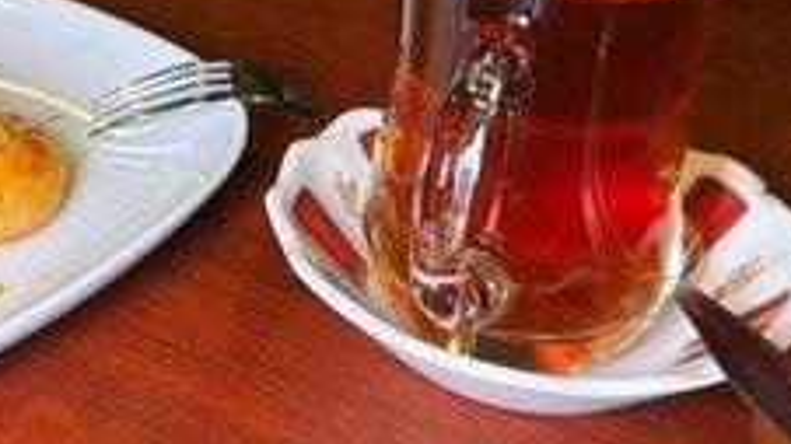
the spot at (355,50) z distance from camera (centimeters)	49.9
range to the tulip-shaped tea glass (centimeters)	37.0
depth at the silver fork located at (197,92) (centimeters)	44.7
nearer of the spot at (722,225) and the spot at (82,75)	spot at (722,225)
the white saucer observed depth (centimeters)	36.6
the spot at (526,222) depth (centimeters)	37.4
measured distance the white saucer located at (638,368) to the silver fork located at (197,92) (centimeters)	11.9
